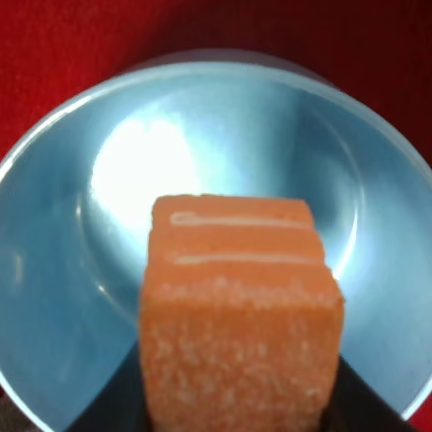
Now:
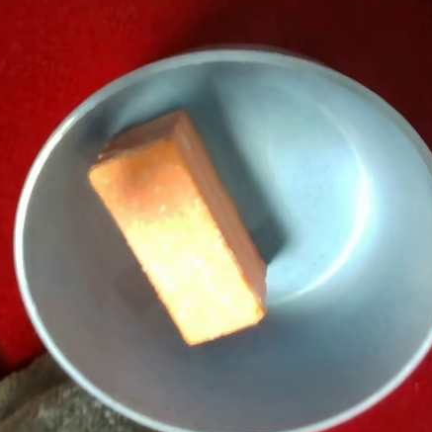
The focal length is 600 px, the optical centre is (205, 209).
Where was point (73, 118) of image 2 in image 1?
[23, 136]
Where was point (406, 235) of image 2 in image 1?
[402, 253]
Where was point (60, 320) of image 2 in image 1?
[21, 360]
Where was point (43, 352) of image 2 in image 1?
hidden
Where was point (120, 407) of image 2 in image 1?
out of view
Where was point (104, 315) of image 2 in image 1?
[73, 348]
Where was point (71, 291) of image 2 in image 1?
[34, 325]
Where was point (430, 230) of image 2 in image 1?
[429, 250]
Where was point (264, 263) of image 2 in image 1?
hidden
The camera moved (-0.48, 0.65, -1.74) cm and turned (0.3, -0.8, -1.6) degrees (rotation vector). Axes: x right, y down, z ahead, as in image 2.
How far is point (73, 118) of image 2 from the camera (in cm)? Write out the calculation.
Same point in image 1: (23, 136)
Lens distortion: small
With the camera's turn undone = (23, 136) rotated by (-0.3, 0.8, 1.6) degrees = (34, 135)
Parallax in x = 34 − 73 = -39 px
Pixels from centre = 34 − 205 = -171 px
Depth = (focal length × move right − pixels from centre × move ahead) / parallax = (600 × (-0.48) − (-171) × (-1.74)) / (-39) = (-288 − 297.54) / (-39) = -585.54 / (-39) = 15.0 cm
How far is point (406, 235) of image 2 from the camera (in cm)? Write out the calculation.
Same point in image 1: (402, 253)
Lens distortion: small
With the camera's turn undone = (402, 253) rotated by (-0.3, 0.8, 1.6) degrees = (410, 262)
Parallax in y = 262 − 235 = 27 px
Pixels from centre = 262 − 209 = 53 px
Depth = (focal length × move down − pixels from centre × move ahead) / parallax = (600 × 0.65 − 53 × (-1.74)) / 27 = (390 − (-92.22)) / 27 = 482.22 / 27 = 17.9 cm
